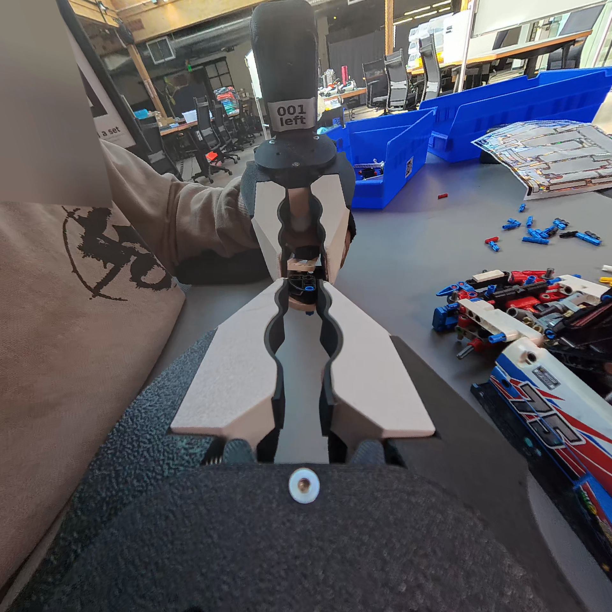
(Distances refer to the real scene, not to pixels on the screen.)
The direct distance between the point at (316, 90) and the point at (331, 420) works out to 0.24 m.
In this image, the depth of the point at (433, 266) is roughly 0.30 m.
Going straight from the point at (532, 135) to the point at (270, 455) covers 0.61 m.
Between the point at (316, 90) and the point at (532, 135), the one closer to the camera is the point at (316, 90).
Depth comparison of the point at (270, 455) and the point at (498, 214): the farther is the point at (498, 214).
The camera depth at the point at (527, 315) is 0.18 m.
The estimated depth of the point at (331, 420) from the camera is 0.08 m.
